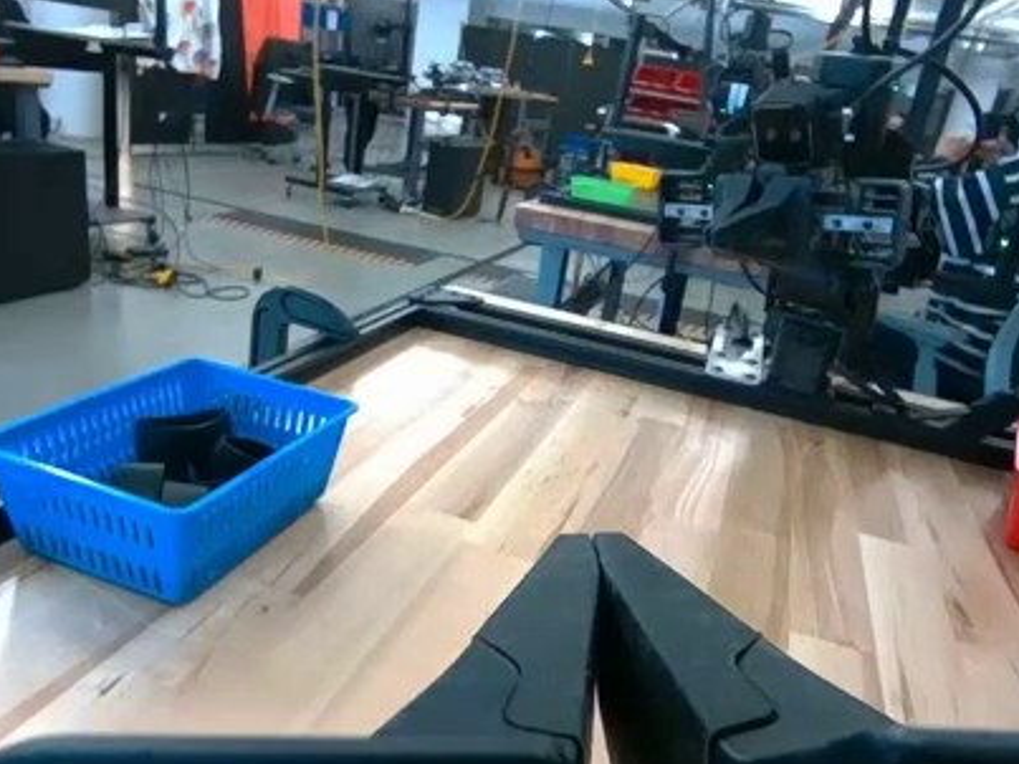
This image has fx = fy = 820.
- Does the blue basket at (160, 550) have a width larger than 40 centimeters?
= No.
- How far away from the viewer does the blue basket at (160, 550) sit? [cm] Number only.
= 33.6
